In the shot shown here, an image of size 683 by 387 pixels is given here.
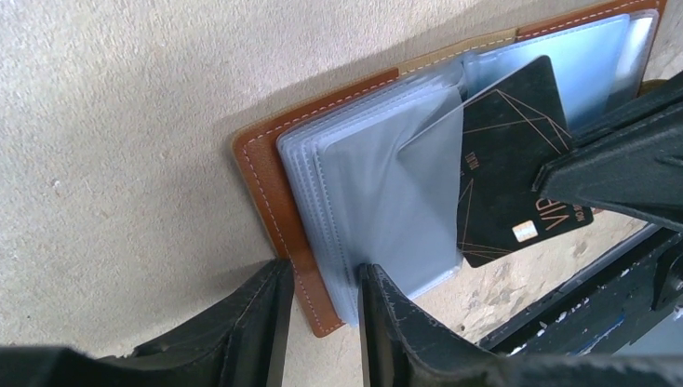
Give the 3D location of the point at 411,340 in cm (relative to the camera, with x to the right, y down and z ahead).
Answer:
(1.3, 2.8, 7.5)

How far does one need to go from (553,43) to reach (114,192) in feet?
0.494

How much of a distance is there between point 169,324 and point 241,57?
94 millimetres

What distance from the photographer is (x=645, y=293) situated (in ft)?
1.128

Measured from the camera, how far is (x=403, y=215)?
14.3cm

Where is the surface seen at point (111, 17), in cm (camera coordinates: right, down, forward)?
(-5.4, -4.2, 9.5)

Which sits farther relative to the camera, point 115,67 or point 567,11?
point 567,11

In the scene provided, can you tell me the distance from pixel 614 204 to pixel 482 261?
5.5 cm

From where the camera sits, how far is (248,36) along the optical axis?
4.37 inches

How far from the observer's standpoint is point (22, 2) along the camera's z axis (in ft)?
0.286

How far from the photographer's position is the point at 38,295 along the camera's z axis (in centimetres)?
11.4

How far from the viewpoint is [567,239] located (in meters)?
0.247

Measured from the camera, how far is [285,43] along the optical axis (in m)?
0.116

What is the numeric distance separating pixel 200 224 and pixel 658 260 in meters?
0.372

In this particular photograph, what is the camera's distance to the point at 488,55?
5.45 inches

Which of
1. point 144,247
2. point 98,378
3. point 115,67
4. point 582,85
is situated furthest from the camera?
point 582,85

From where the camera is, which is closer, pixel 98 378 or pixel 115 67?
pixel 98 378

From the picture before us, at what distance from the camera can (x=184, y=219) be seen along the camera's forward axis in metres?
0.125

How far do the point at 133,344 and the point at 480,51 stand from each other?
15.8 cm

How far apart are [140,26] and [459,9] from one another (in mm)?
100

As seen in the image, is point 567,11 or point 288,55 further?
point 567,11

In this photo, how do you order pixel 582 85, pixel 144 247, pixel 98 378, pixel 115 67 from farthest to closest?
pixel 582 85 → pixel 144 247 → pixel 115 67 → pixel 98 378

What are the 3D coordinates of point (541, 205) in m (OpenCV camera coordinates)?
(0.078, 0.005, 0.155)
